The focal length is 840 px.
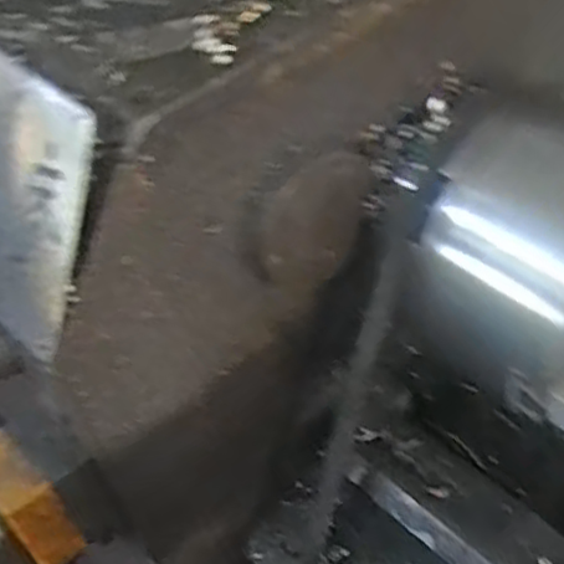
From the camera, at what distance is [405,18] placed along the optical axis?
20.10 inches

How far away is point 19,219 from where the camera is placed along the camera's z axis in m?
0.473

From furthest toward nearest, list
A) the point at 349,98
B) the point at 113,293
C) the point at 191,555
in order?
the point at 191,555 → the point at 349,98 → the point at 113,293

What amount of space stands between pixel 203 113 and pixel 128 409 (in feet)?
0.621

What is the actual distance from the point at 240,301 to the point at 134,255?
9.1cm

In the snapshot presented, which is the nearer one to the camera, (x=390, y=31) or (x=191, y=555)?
(x=390, y=31)

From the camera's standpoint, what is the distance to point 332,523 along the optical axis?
657mm

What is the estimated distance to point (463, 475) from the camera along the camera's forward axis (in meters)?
0.624

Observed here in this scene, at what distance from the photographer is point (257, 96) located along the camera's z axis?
1.561 ft

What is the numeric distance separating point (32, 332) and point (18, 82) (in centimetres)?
13.1

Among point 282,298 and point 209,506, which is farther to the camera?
point 209,506

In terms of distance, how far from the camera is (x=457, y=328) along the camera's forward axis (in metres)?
0.510

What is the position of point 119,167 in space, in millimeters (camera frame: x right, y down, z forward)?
(-81, -57, 438)

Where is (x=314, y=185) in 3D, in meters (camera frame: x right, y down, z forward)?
(0.020, -0.057, 0.503)

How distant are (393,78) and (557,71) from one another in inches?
7.17

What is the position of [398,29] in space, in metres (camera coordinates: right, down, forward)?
(0.070, -0.150, 0.511)

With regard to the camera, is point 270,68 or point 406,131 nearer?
point 270,68

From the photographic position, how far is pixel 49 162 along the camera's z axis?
0.438m

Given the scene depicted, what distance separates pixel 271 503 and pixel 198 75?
1.222 ft

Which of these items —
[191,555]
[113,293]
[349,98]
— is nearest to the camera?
[113,293]

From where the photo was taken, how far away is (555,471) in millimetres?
702

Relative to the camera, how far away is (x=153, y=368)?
0.521 m

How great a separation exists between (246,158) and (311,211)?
0.052 meters
